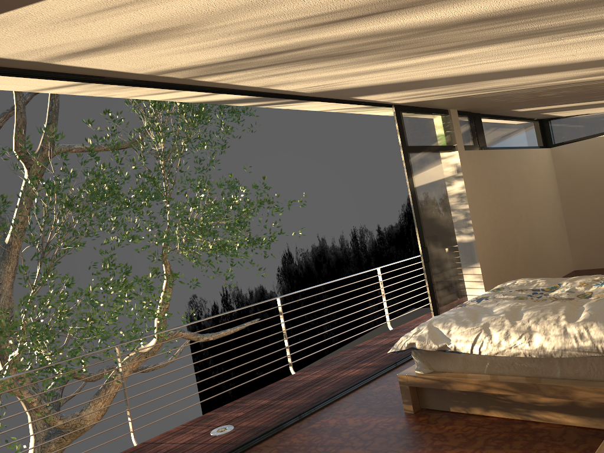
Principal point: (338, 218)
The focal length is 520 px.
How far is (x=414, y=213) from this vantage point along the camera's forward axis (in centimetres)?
531

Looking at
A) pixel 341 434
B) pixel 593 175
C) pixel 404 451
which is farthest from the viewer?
pixel 593 175

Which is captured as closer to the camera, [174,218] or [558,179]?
[174,218]

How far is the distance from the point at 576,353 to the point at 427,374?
1.00 metres

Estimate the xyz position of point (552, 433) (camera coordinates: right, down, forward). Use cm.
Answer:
(119, 119, 289)

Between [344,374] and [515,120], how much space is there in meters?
4.83

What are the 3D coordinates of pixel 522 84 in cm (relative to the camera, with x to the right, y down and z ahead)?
(159, -117, 452)

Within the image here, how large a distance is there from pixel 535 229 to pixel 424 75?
14.4ft

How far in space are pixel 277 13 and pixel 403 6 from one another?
520mm

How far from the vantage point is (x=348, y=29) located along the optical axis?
2450 millimetres

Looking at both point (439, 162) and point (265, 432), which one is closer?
point (265, 432)

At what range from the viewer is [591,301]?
3240 mm

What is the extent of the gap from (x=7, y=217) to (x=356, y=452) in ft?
36.3

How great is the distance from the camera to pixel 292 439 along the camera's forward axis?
3.50 metres

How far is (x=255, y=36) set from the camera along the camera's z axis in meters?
2.46

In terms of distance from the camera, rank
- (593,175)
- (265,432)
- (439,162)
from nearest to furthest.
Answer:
(265,432) → (439,162) → (593,175)

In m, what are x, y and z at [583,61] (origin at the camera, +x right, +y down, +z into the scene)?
(1.71, -1.10, 3.64)

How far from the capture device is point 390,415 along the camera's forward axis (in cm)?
361

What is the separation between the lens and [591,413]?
112 inches

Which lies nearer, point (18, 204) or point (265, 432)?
point (265, 432)

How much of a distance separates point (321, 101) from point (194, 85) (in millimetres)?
1358

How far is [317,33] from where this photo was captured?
249 cm

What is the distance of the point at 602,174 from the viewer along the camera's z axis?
7.84 metres
